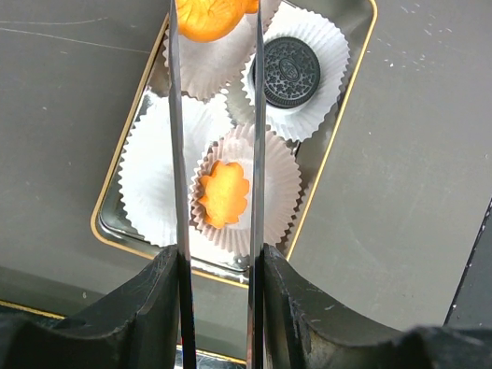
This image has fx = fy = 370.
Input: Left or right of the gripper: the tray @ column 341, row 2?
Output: right
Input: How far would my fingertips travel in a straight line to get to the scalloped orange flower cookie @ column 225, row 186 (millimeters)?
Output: 90mm
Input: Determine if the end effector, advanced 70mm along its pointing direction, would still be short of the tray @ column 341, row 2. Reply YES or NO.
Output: YES
